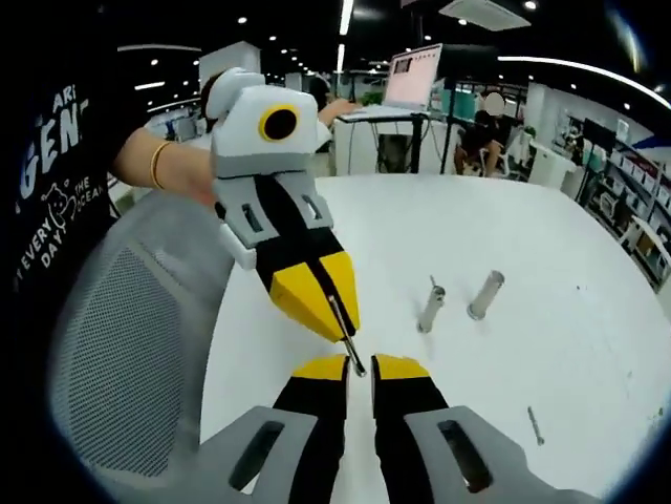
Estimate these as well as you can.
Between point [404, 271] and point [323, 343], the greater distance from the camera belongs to point [404, 271].
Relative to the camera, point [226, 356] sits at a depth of 7.8 inches.
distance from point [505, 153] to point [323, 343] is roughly 98.9 inches
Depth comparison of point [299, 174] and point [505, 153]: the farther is point [505, 153].
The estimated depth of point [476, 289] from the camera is 10.3 inches.
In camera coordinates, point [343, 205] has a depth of 17.2 inches.
